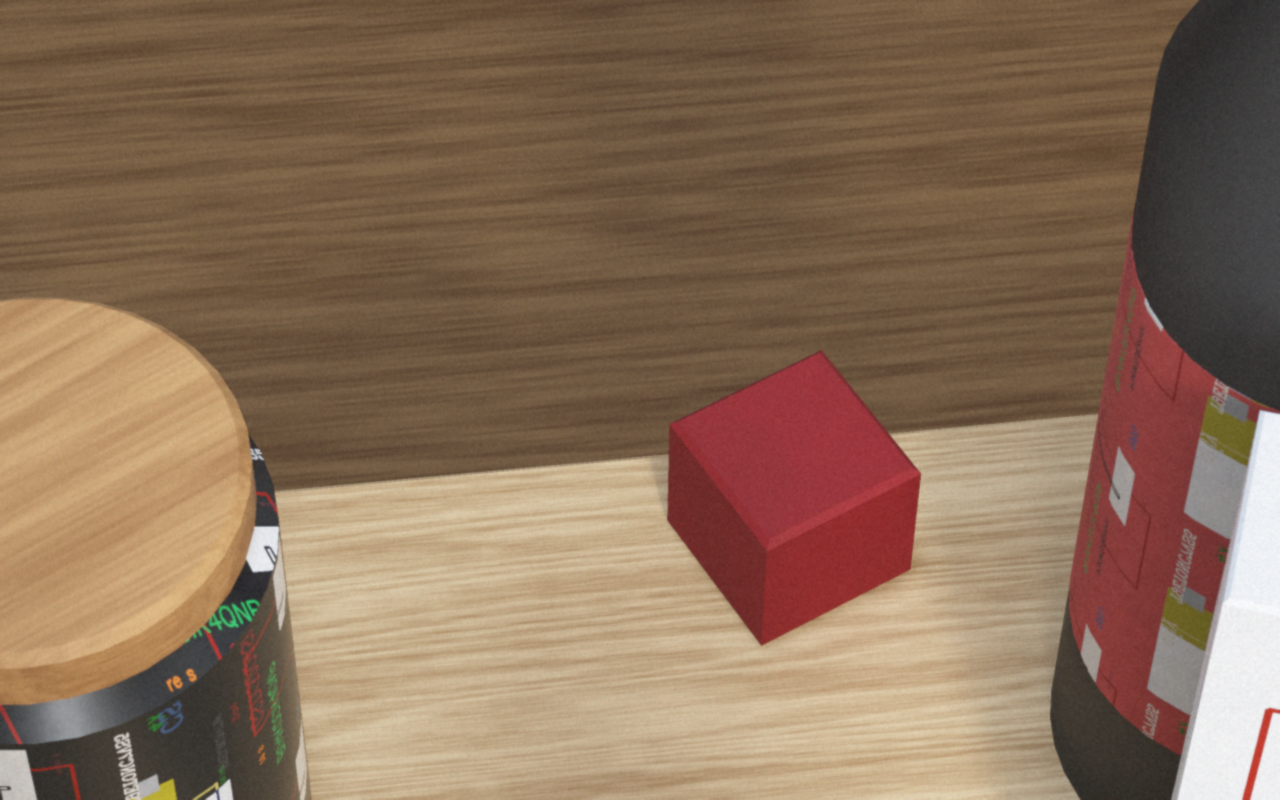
Depth reading at the block at column 792, row 496? Answer in feet. Answer: Approx. 2.5 feet
Farther one, pixel column 411, row 454 or pixel column 891, row 478? Answer: Pixel column 411, row 454
Find the distance between pixel column 652, row 445 and the camera. Answer in feet. Answer: Approx. 5.4 feet
How much distance separates the camera from pixel column 31, row 172? Answer in feet. Answer: Approx. 5.7 feet
I'd like the distance from the camera to pixel column 656, row 438. Answer in feet. Answer: Approx. 5.4 feet
What is the depth value of pixel column 703, row 315? Answer in feet. Answer: Approx. 5.5 feet
For this image, determine the depth of pixel column 746, row 492. Answer in feet. Answer: Approx. 2.5 feet
